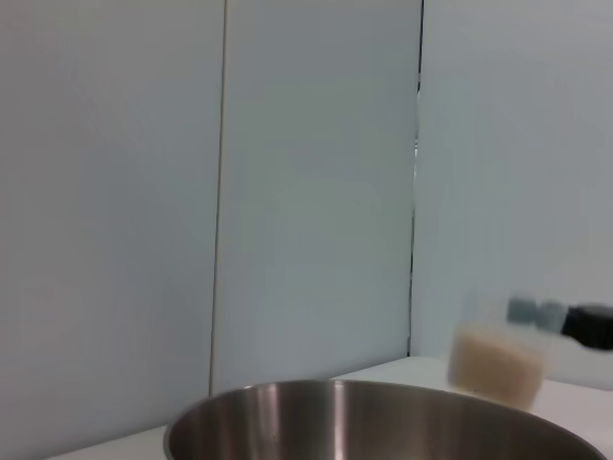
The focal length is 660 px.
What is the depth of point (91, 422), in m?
0.559
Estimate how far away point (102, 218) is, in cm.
56.3
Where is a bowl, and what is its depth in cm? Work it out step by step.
Position in the image: (288, 420)
Edge pixels: (175, 420), (543, 420)
Size in pixels = 543 − 175 = 368 px
Actual size ≈ 20.6 cm
Distance from the camera = focal length × actual size ÷ size in pixels = 660 × 20.6 ÷ 368 = 36.9 cm
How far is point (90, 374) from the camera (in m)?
0.557
